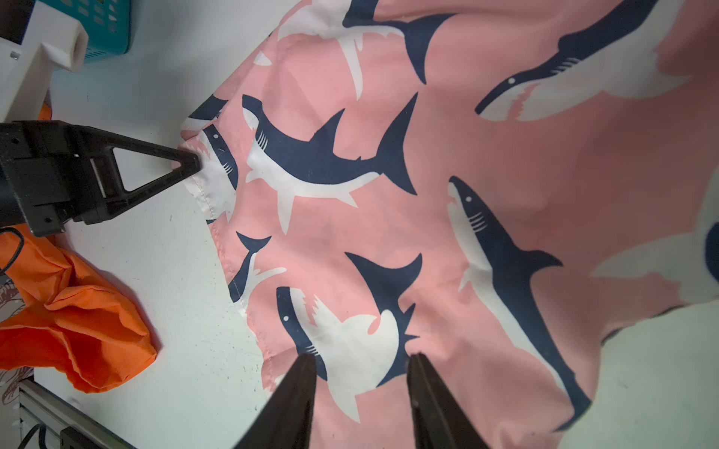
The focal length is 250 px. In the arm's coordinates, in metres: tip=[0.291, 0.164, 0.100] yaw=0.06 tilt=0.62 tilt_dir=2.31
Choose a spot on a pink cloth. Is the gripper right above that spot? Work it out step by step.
Pink cloth: at (455, 186)
Where the gripper would land: (413, 300)
Error right in the image ≈ 0.027 m
Error up in the image ≈ 0.073 m
Image right, in the arm's axes = (cos(yaw), sin(yaw)) = (cos(0.06), sin(0.06)) = (0.998, 0.060)
Image up, in the arm's axes = (-sin(yaw), cos(yaw)) = (-0.060, 0.998)
Move = error right × image right + error up × image up = 0.027 × (0.998, 0.060) + 0.073 × (-0.060, 0.998) = (0.023, 0.074) m
Target = tip + move = (0.291, 0.164) + (0.023, 0.074) = (0.314, 0.238) m
Distance to move = √(0.023² + 0.074²) = 0.077 m
Lined up (within 0.02 m)? 0.077 ≥ 0.02, so no
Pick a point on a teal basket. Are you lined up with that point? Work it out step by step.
Teal basket: at (103, 16)
Where the gripper would land: (413, 300)
Error right in the image ≈ -0.345 m
Error up in the image ≈ 0.266 m
Image right, in the arm's axes = (cos(yaw), sin(yaw)) = (cos(0.06), sin(0.06)) = (0.998, 0.060)
Image up, in the arm's axes = (-sin(yaw), cos(yaw)) = (-0.060, 0.998)
Move = error right × image right + error up × image up = -0.345 × (0.998, 0.060) + 0.266 × (-0.060, 0.998) = (-0.360, 0.245) m
Target = tip + move = (0.291, 0.164) + (-0.360, 0.245) = (-0.069, 0.409) m
Distance to move = √((-0.360)² + 0.245²) = 0.435 m
Lined up (within 0.02 m)? 0.435 ≥ 0.02, so no
